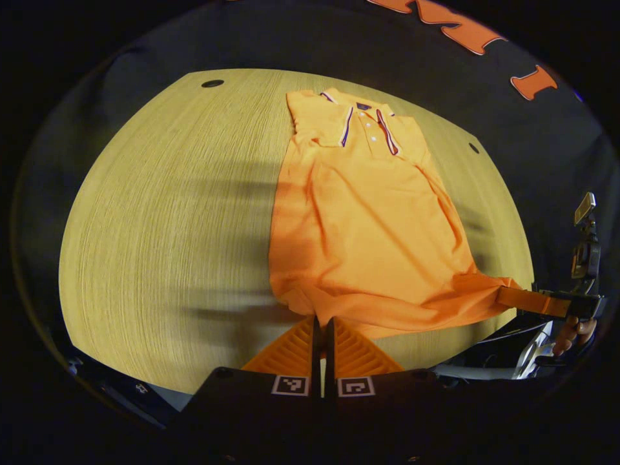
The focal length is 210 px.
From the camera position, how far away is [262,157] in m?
0.283

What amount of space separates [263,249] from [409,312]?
7.11 inches

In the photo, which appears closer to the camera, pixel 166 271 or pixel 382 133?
pixel 166 271

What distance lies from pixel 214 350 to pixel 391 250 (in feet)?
0.863

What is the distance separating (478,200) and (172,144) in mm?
650

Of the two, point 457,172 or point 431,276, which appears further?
point 457,172

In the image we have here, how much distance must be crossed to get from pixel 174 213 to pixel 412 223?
336 mm

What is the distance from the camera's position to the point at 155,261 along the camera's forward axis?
0.196 metres

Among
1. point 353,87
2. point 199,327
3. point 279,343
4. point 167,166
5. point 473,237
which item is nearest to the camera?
point 279,343

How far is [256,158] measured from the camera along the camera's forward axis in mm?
279

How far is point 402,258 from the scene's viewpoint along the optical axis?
260 millimetres

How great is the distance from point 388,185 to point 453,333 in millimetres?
301

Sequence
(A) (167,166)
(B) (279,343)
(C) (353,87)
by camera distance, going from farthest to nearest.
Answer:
(C) (353,87)
(A) (167,166)
(B) (279,343)

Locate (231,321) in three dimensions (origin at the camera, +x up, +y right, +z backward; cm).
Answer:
(-10.8, -8.7, -19.4)

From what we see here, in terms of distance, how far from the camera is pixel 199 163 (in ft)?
0.843

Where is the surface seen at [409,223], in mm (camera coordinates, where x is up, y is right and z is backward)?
(16, 150, -285)

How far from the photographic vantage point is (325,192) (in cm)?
27.1

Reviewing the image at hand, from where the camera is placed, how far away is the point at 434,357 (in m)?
0.216

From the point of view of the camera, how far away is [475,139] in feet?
1.774

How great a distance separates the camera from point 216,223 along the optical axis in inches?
9.12

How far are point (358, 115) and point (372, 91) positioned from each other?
0.730 ft

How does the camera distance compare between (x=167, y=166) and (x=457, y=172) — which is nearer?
(x=167, y=166)

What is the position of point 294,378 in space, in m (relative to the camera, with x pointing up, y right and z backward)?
(-0.069, -0.008, -0.066)
